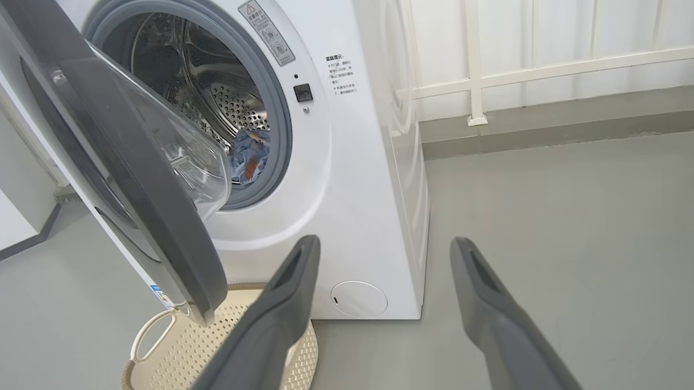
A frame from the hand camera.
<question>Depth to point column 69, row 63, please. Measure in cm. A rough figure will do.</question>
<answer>Point column 69, row 63 sits about 22 centimetres away.</answer>
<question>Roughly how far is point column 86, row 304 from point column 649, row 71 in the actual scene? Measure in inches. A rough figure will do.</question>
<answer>About 76 inches.</answer>
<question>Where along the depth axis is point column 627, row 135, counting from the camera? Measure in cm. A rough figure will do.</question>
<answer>101 centimetres.</answer>
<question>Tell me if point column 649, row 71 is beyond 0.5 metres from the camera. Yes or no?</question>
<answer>yes</answer>
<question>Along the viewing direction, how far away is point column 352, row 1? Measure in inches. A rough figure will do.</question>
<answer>Roughly 14 inches.</answer>
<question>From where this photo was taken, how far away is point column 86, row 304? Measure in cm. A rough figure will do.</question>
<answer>Somewhere near 93 centimetres.</answer>
